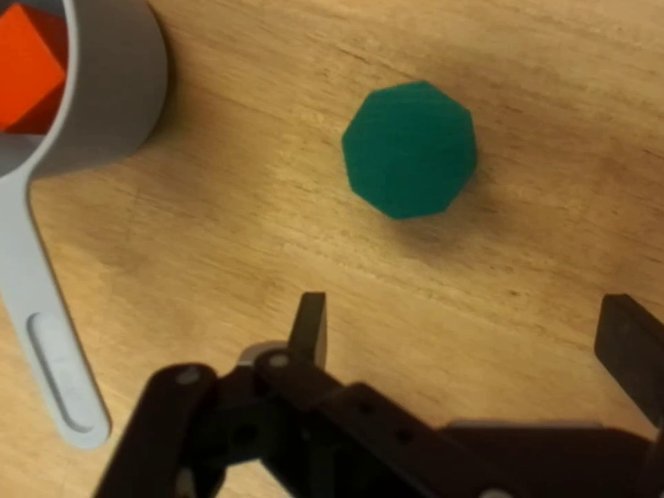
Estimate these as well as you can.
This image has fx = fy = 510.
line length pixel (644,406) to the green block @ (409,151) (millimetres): 92
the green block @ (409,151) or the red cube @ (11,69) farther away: red cube
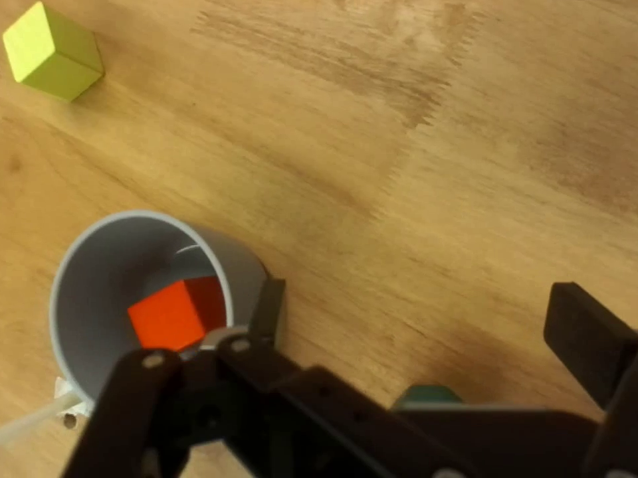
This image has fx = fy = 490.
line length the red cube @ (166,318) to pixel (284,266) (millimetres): 60
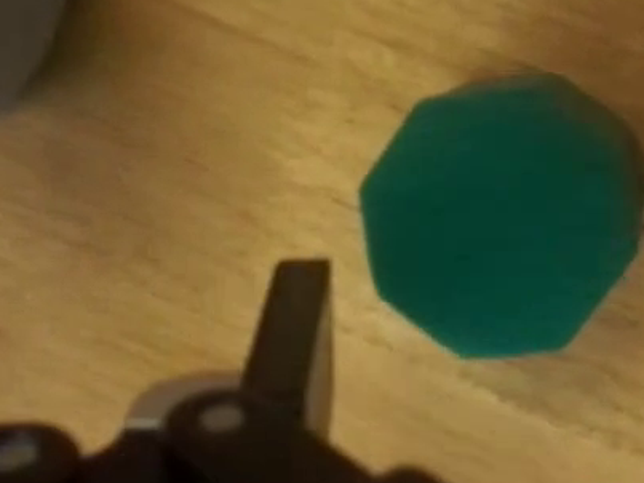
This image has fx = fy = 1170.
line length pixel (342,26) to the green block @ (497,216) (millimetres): 59
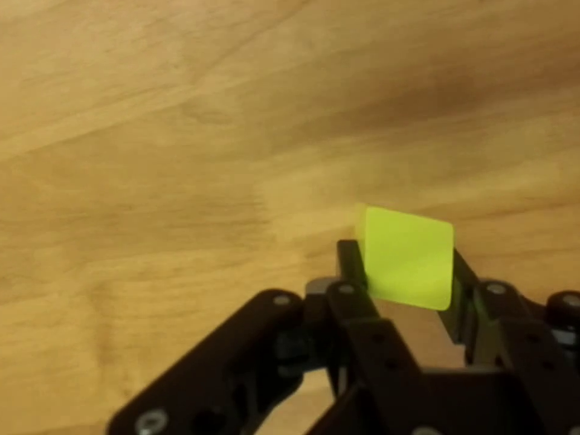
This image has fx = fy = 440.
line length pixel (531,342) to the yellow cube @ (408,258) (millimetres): 54
